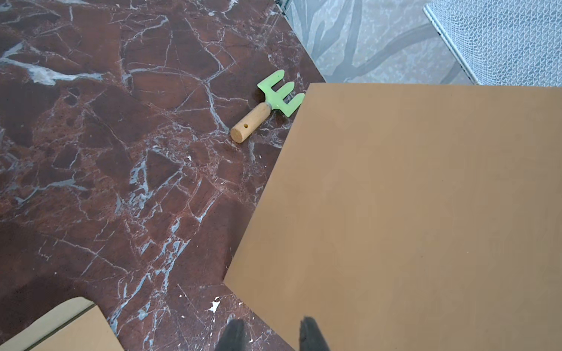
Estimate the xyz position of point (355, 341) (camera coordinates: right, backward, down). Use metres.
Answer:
(0.052, -0.176, 0.111)

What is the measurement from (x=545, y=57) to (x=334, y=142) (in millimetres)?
367

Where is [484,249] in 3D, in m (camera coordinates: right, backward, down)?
(0.120, -0.152, 0.042)

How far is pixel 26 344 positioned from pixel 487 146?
1.169 ft

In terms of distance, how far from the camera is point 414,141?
0.188 m

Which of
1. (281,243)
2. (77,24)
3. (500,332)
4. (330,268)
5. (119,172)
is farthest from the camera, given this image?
(77,24)

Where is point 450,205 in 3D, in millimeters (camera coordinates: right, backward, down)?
(109, -167, 18)

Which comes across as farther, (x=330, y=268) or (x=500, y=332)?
(x=330, y=268)

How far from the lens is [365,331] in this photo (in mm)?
174

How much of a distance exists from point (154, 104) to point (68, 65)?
3.72 inches

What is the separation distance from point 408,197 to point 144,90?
320mm

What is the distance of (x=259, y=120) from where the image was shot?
37.4cm

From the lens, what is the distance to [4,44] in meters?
0.256

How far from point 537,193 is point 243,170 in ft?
0.927

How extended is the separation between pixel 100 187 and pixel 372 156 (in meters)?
0.265

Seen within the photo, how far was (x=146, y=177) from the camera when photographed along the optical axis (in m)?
0.279

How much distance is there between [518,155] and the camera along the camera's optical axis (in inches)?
6.04

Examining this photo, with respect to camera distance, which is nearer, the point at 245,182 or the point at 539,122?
the point at 539,122

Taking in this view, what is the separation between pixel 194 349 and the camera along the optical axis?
238mm

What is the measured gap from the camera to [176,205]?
283mm

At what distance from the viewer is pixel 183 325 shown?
0.241 m

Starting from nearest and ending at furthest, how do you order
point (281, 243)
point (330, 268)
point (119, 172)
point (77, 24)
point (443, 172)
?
1. point (443, 172)
2. point (330, 268)
3. point (281, 243)
4. point (119, 172)
5. point (77, 24)

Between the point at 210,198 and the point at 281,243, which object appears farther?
the point at 210,198
